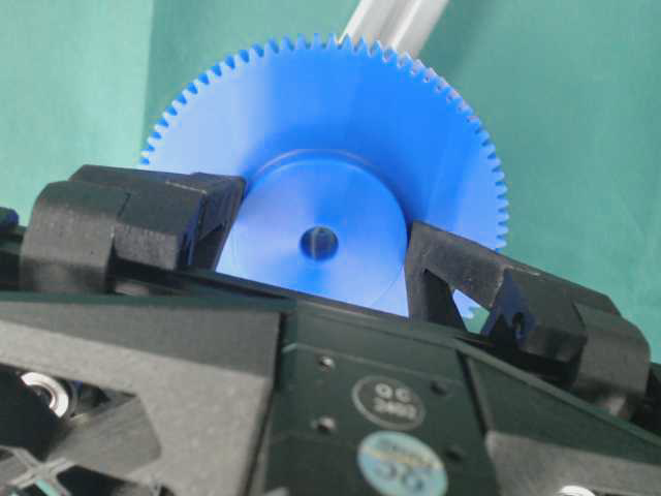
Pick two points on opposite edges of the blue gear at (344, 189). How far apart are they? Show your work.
Actual size ≈ 7.0 cm
Edge pixels: (243, 51), (402, 269)
Size in the image = sqrt((402 - 243)^2 + (269 - 51)^2) = 270 px
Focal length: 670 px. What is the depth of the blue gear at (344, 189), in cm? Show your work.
Distance from the camera = focal length * actual size / size in the image = 670 * 7.0 / 270 = 17.4 cm
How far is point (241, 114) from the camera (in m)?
0.174
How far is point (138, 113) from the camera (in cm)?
26.9
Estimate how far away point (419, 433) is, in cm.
8.2
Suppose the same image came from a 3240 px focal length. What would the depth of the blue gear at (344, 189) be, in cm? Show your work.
Distance from the camera = focal length * actual size / size in the image = 3240 * 7.0 / 270 = 84.0 cm
